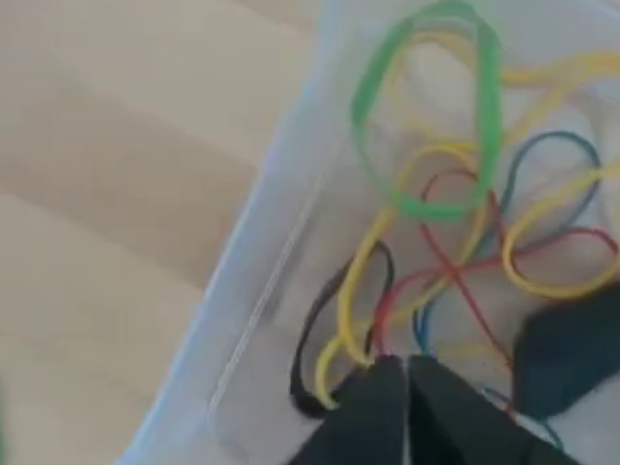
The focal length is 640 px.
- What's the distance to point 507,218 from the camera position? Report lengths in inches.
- 8.0 in.
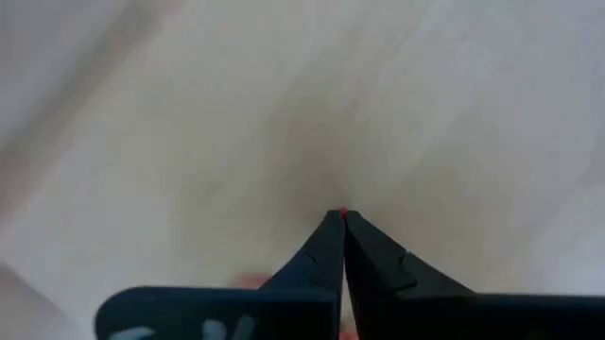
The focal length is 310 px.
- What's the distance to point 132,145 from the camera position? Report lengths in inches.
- 4.0 in.
